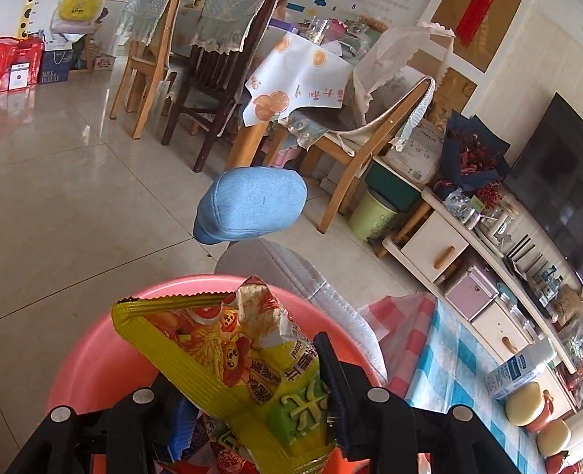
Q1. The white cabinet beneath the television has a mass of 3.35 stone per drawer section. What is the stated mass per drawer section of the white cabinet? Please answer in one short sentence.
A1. The stated mass is 3.35 stone per drawer section.

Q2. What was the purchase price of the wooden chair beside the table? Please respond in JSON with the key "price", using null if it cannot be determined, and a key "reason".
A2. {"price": null, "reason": "The purchase price of the chair cannot be determined from the photo."}

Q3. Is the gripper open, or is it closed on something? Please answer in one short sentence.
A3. The gripper is closed on a shiny, colourful packet.

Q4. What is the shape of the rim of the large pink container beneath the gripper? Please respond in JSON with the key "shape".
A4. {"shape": "round"}

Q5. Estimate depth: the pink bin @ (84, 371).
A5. 114 millimetres

